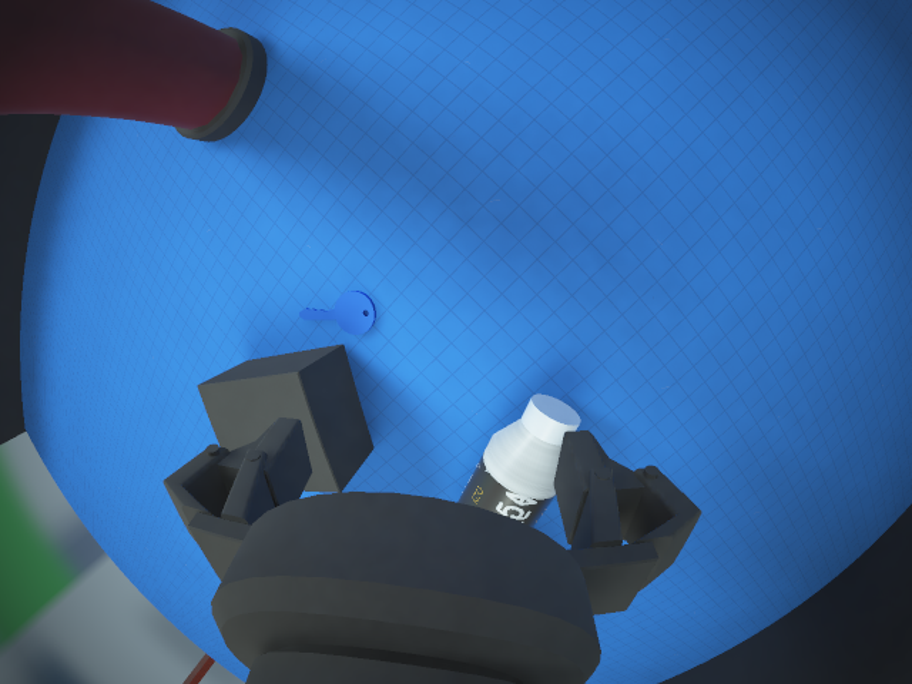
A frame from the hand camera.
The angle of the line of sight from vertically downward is 19°.
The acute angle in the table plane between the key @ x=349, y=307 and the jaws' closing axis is 20°.
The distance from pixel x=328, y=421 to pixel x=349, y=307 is 71 millimetres.
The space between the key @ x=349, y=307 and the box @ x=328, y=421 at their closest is 9 millimetres.
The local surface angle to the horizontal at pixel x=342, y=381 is 90°.
